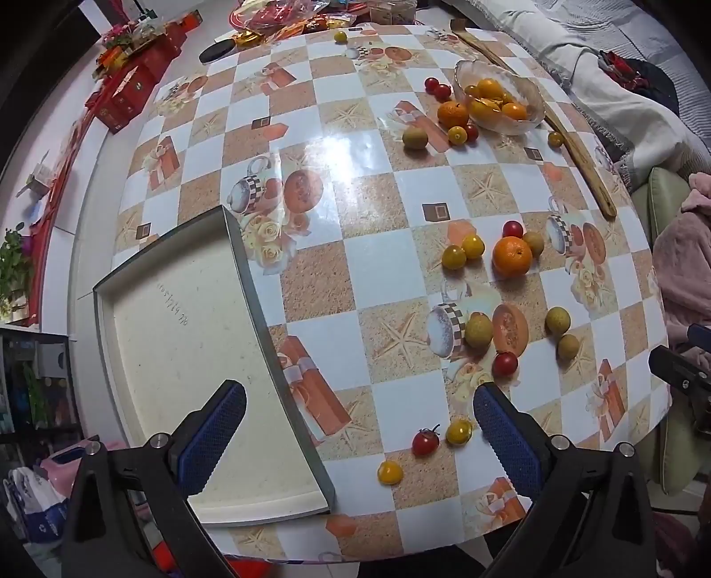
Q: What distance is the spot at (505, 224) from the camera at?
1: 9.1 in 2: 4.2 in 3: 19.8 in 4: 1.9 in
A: 1
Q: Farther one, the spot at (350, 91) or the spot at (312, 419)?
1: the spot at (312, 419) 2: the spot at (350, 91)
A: 2
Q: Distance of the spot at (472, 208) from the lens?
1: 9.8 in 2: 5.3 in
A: 1
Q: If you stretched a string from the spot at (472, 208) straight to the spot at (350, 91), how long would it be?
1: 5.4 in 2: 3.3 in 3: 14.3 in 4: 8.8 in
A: 4
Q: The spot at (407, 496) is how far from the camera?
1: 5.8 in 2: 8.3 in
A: 2
